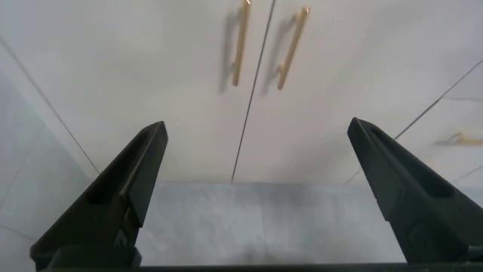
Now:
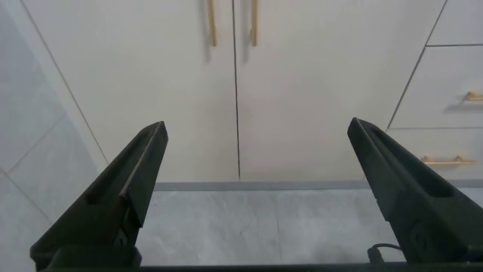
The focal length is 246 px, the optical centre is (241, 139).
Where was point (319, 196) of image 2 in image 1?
[301, 191]
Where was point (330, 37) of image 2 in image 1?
[357, 83]
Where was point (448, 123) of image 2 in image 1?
[430, 150]
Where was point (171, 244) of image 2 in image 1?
[163, 239]
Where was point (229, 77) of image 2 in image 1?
[244, 106]
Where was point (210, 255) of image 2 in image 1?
[201, 251]
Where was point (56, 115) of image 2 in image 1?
[35, 131]
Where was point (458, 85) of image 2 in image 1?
[452, 126]
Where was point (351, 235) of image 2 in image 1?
[326, 231]
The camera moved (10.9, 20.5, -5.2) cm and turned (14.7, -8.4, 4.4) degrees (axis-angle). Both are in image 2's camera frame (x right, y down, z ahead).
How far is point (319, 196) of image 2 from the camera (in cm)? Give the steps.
Match in image 1: (301, 191)
Lens distortion: small
With the camera's turn undone = (301, 191) rotated by (-14.7, 8.4, -4.4) degrees = (356, 260)
Disparity in y = 260 - 196 = 64 px
Pixels from centre = 260 - 139 = 121 px
Depth = (focal length * move down - pixels from centre * move ahead) / disparity = (246 * 20.5 - 121 * (-5.2)) / 64 = (5043 - (-629.2)) / 64 = 5672.2 / 64 = 88.6 cm
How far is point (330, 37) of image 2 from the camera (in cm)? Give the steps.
Match in image 1: (357, 83)
Lens distortion: small
With the camera's turn undone = (357, 83) rotated by (-14.7, 8.4, -4.4) degrees = (398, 135)
Disparity in y = 135 - 37 = 98 px
Pixels from centre = 135 - 139 = -4 px
Depth = (focal length * move down - pixels from centre * move ahead) / disparity = (246 * 20.5 - (-4) * (-5.2)) / 98 = (5043 - 20.8) / 98 = 5022.2 / 98 = 51.2 cm
